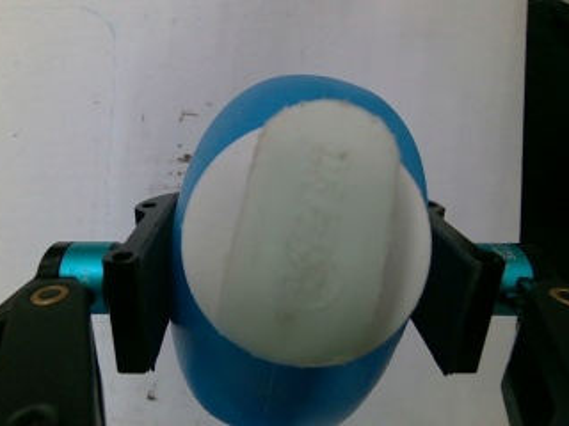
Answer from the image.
[request] Under 13 cm from the camera, point (335, 206)? Yes or no?
[reply] Yes
[request] Depth of point (290, 126) from the viewer, in centimeters? Leave out the unit.
[reply] 6.4
[request] How much farther away does point (43, 160) sit than point (329, 119), in centimeters? Leave out the unit.
[reply] 21.4
[request] From this vantage point, how far off is point (141, 300), in centimeters? Leave out the unit.
[reply] 7.7
[request] How far does point (400, 402) lie from the point of view of this shot, in centimeters? Leave out the unit.
[reply] 28.1
[request] Work out how far point (68, 82) is from the camera's viewpoint. [centimeters] Leave out the unit.
[reply] 28.1
[request] Give an estimate of the distance between point (290, 126) and point (335, 206). [centimeters] Leave out the unit.
[reply] 1.5
[request] Compute the norm of the vector from point (141, 300) to point (329, 119). [centimeters] Leave out the unit.
[reply] 5.1
